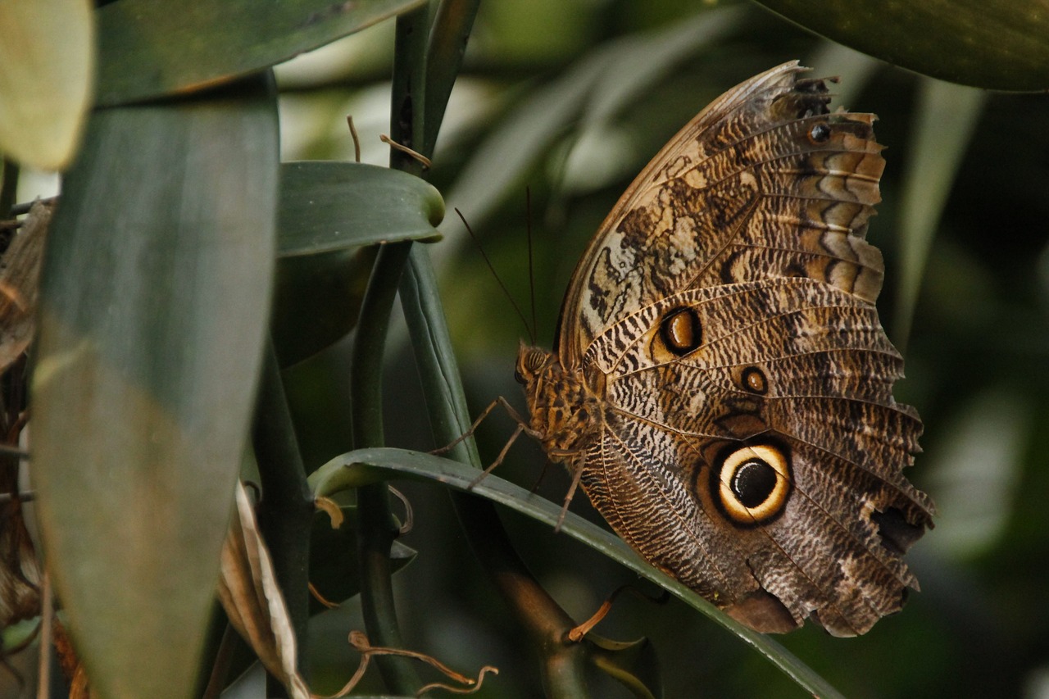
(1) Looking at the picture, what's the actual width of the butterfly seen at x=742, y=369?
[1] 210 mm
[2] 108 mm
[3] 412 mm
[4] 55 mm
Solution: 4
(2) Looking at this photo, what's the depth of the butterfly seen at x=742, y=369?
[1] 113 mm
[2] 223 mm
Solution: 2
